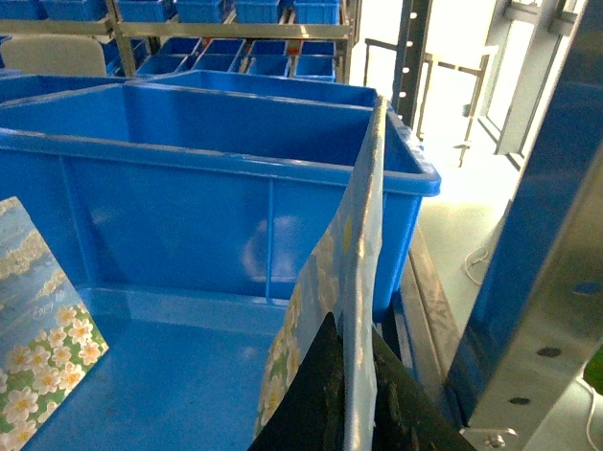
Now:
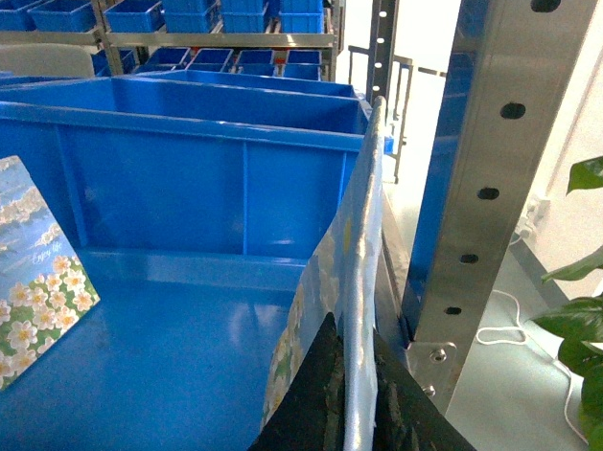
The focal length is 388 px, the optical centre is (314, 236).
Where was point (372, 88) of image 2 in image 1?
[398, 94]
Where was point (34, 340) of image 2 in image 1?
[35, 408]
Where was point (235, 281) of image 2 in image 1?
[256, 325]
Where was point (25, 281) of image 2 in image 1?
[24, 342]
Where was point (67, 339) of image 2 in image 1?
[72, 401]
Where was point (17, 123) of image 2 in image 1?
[18, 151]
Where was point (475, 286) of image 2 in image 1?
[551, 378]
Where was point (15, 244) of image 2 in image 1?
[14, 301]
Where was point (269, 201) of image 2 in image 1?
[297, 241]
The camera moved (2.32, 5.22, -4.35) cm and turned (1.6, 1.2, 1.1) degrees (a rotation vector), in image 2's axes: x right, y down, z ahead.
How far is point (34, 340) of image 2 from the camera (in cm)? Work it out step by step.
Match in image 1: (35, 408)
Lens distortion: small
Corrected for the turn = (35, 408) rotated by (-1.6, -1.2, -1.1) degrees = (22, 430)
Disparity in y = 430 - 340 = 90 px
Pixels from centre = 430 - 236 = 194 px
Depth = (focal length · move down - pixels from centre · move ahead) / disparity = (388 · 5.22 - 194 · (-4.35)) / 90 = (2025.36 - (-843.9)) / 90 = 2869.26 / 90 = 31.9 cm
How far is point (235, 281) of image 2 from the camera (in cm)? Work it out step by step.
Match in image 1: (256, 325)
Lens distortion: small
Corrected for the turn = (256, 325) rotated by (-1.6, -1.2, -1.1) degrees = (249, 338)
Disparity in y = 338 - 281 = 57 px
Pixels from centre = 338 - 236 = 102 px
Depth = (focal length · move down - pixels from centre · move ahead) / disparity = (388 · 5.22 - 102 · (-4.35)) / 57 = (2025.36 - (-443.7)) / 57 = 2469.06 / 57 = 43.3 cm
